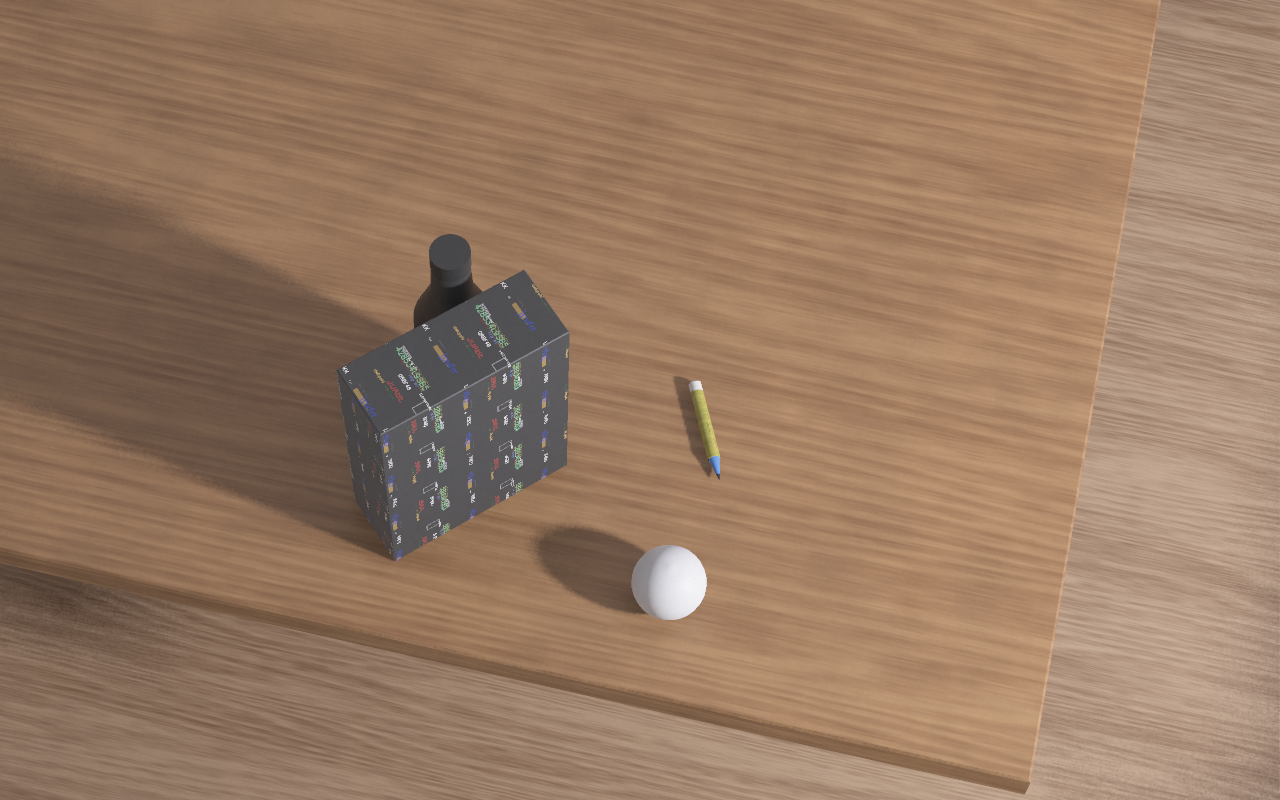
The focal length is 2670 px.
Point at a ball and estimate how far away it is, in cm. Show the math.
Position in the image: (669, 582)
Endpoints: (669, 545), (669, 619)
Size in pixels = 619 - 545 = 74 px
True size ≈ 5.5 cm
Distance from the camera = focal length · true size / size in pixels = 2670 · 5.5 / 74 = 198.4 cm
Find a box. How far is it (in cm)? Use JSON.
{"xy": [457, 414], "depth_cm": 189.9}
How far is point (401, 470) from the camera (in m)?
1.920
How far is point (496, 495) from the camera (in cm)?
205.5
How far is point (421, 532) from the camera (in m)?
2.029
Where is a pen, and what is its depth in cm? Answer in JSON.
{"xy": [705, 425], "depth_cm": 209.7}
